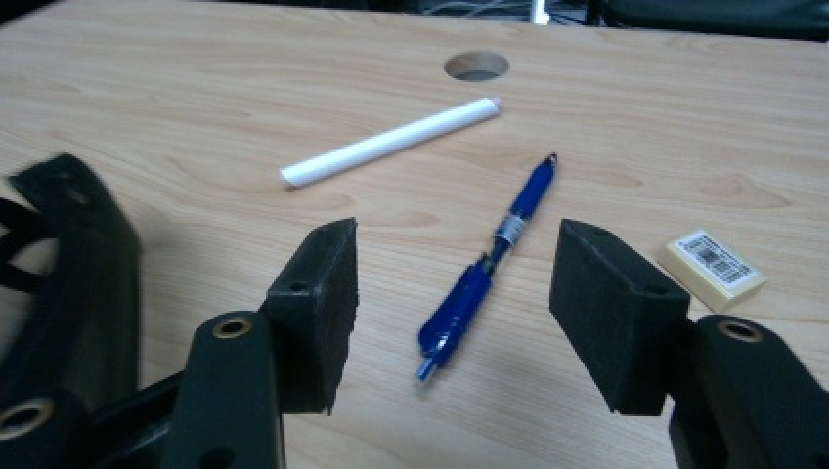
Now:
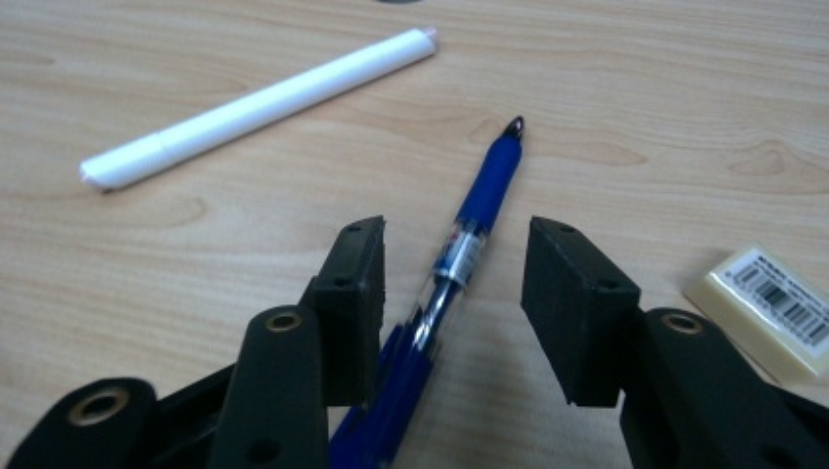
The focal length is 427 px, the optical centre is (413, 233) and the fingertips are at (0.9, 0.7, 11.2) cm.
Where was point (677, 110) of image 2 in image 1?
[669, 153]
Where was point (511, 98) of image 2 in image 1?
[550, 143]
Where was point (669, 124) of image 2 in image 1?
[662, 162]
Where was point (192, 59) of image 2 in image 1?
[336, 115]
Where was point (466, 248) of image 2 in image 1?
[514, 223]
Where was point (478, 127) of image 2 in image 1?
[526, 160]
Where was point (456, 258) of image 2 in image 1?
[508, 229]
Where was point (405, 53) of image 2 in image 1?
[478, 113]
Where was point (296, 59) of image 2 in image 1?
[404, 116]
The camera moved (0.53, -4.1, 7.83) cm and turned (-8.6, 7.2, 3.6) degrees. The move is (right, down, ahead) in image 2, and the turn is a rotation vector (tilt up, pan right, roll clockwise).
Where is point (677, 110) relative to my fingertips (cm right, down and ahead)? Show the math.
Match in image 1: (669, 153)
Lens distortion: small
With the camera's turn undone = (669, 153) rotated by (8.6, -7.2, -3.6) degrees = (602, 77)
Shift in x = 602 - 677 = -75 px
Pixels from centre = 602 - 413 = 189 px
Depth = (focal length * move right - pixels from centre * move ahead) / shift = (427 * 0.53 - 189 * 7.83) / (-75) = (226.31 - 1479.87) / (-75) = -1253.56 / (-75) = 16.7 cm
Right of the camera = (x - centre x) * depth / focal length = (677 - 413) * 16.7 / 427 = 10.3 cm
Down from the camera = (y - centre y) * depth / focal length = (110 - 233) * 16.7 / 427 = -4.8 cm
Offset = (right, down, depth) - fingertips = (10.3, -4.8, 16.7) - (0.9, 0.7, 11.2) = (9.4, -5.5, 5.5) cm
Between the fingers? no
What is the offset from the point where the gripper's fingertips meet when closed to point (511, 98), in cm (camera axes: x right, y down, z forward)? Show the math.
Match in image 1: (550, 143)
Lens distortion: small
With the camera's turn undone = (550, 143) rotated by (8.6, -7.2, -3.6) degrees = (490, 70)
Shift in y = 70 - 98 = -28 px
Pixels from centre = 70 - 233 = -163 px
Depth = (focal length * move down - pixels from centre * move ahead) / shift = (427 * (-4.1) - (-163) * 7.83) / (-28) = (-1750.7 - (-1276.29)) / (-28) = -474.41 / (-28) = 16.9 cm
Right of the camera = (x - centre x) * depth / focal length = (511 - 413) * 16.9 / 427 = 3.9 cm
Down from the camera = (y - centre y) * depth / focal length = (98 - 233) * 16.9 / 427 = -5.3 cm
Offset = (right, down, depth) - fingertips = (3.9, -5.3, 16.9) - (0.9, 0.7, 11.2) = (3.0, -6.0, 5.7) cm
Between the fingers? no
